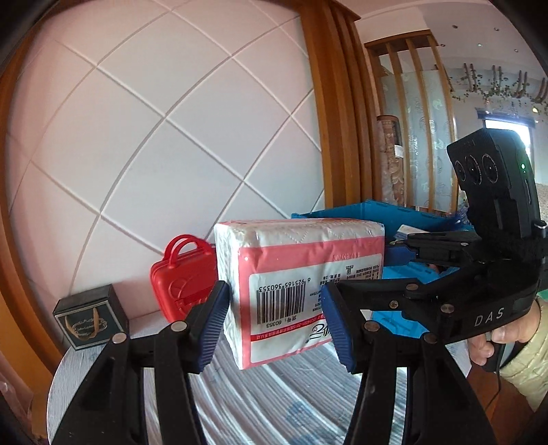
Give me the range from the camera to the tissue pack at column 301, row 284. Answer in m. 0.116 m
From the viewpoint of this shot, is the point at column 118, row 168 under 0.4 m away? nope
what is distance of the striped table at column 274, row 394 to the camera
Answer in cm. 38.9 cm
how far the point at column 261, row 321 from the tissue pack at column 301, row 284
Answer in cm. 3.1 cm
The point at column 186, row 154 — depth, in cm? 70.3 cm
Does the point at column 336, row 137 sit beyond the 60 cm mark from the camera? yep
